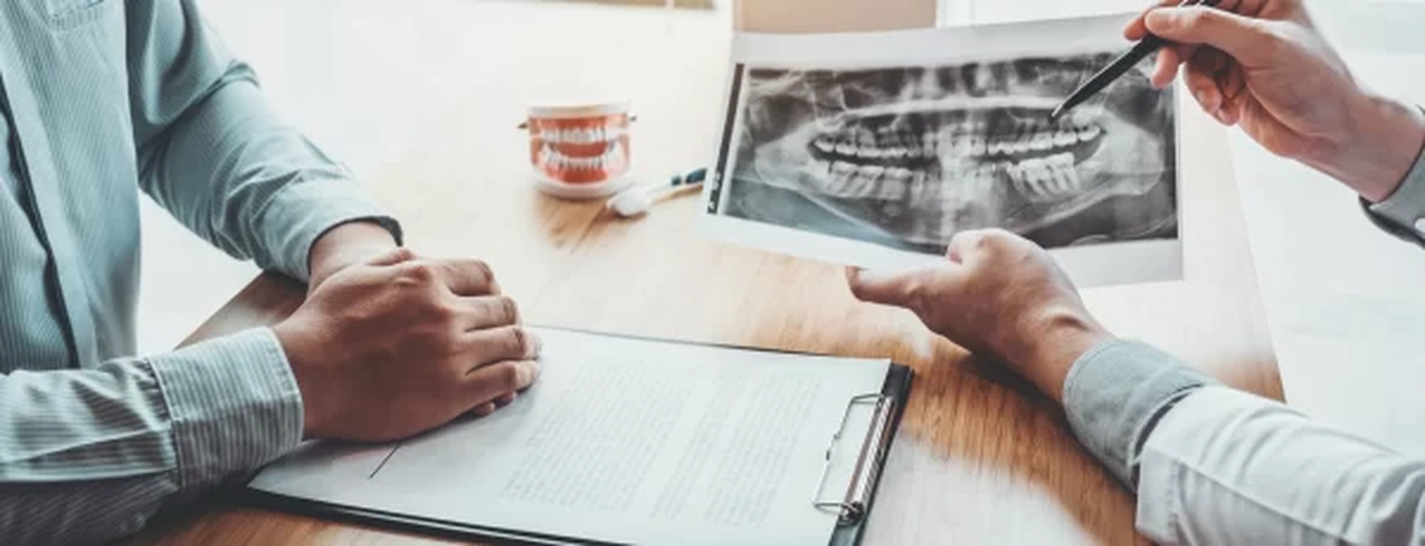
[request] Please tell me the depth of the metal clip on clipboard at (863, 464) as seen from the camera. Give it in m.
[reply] Approx. 1.23 m.
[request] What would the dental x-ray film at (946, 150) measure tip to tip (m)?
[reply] Approx. 0.32 m.
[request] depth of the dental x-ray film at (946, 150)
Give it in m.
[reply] Approx. 1.47 m.
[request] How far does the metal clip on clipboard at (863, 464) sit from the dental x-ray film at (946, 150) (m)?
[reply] Approx. 0.32 m.
